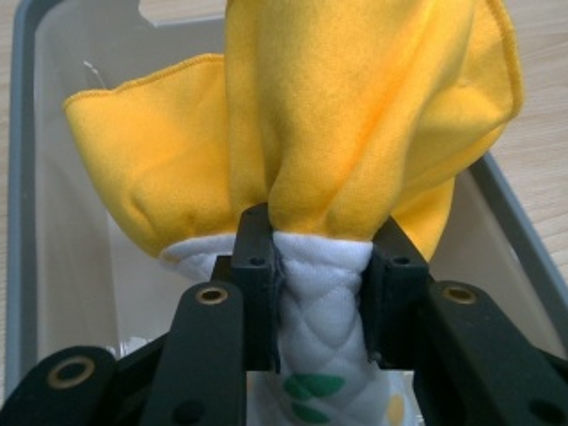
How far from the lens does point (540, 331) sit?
0.153 m

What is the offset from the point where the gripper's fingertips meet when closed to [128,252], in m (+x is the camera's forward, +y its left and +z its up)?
(0.113, 0.099, -0.016)

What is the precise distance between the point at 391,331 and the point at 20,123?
16.4cm

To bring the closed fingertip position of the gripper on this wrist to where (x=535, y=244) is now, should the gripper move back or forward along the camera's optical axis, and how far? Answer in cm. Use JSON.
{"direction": "forward", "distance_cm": 4.0}

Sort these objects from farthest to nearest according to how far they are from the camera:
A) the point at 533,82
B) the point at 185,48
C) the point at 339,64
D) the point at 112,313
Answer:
the point at 533,82 > the point at 185,48 > the point at 112,313 > the point at 339,64

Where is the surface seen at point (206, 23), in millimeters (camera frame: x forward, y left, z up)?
(244, 49, 121)

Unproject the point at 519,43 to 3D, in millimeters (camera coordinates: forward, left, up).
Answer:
(338, -204, 147)

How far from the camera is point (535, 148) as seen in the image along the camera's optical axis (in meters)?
0.290

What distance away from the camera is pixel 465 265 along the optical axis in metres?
0.186

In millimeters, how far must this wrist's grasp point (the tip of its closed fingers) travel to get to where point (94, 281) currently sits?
133

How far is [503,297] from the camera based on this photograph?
16.8 centimetres

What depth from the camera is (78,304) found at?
0.169 m

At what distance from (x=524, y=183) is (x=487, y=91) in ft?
0.718

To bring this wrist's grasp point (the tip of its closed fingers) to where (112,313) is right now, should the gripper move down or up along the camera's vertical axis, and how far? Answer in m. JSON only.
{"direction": "down", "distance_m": 0.047}

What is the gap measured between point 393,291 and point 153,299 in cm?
17.3

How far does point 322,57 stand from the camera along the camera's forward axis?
0.069 m

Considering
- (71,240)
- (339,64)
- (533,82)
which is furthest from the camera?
(533,82)

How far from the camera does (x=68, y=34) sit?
0.211 m

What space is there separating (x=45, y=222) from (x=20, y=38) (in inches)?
3.61

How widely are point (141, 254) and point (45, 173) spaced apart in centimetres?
7.7

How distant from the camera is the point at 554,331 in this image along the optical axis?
147 mm

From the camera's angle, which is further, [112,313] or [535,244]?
[112,313]

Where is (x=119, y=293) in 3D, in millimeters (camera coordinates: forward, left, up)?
(217, 94, -46)

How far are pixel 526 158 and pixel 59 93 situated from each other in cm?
31.1

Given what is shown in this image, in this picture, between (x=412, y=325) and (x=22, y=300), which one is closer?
(x=412, y=325)

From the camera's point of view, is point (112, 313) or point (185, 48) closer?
point (112, 313)

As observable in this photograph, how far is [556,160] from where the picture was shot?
0.942 ft
